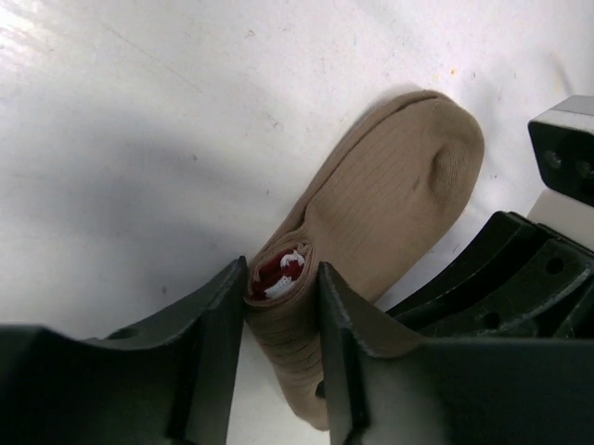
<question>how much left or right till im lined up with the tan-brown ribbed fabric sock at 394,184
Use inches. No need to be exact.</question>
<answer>2 inches right.</answer>
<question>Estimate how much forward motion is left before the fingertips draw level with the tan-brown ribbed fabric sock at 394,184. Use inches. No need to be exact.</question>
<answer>2 inches.</answer>
